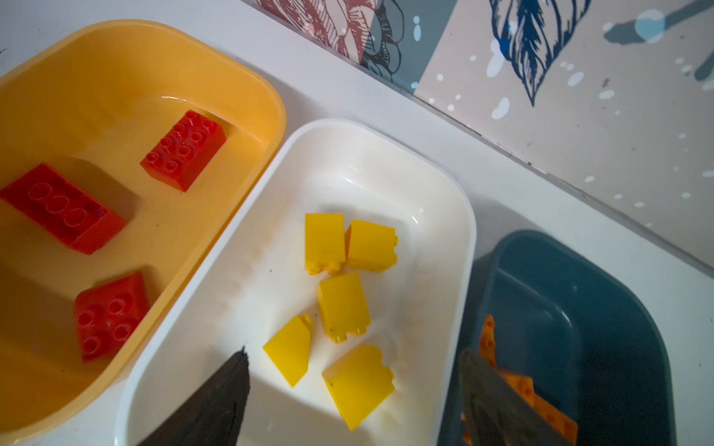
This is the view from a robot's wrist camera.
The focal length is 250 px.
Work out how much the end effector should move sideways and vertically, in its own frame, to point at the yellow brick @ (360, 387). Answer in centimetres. 0.3 cm right and 8.5 cm down
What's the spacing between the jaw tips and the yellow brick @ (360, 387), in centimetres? around 9.5 cm
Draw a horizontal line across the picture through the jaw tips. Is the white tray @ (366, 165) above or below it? above
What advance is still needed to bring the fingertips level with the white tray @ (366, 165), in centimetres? around 16.8 cm
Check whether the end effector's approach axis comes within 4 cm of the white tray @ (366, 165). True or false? true
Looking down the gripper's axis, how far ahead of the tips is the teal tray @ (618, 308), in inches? around 4.2 in
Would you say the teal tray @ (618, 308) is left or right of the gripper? right
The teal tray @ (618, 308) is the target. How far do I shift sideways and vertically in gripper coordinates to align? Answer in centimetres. 23.4 cm right and 7.8 cm down
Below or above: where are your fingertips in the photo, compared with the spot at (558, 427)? above
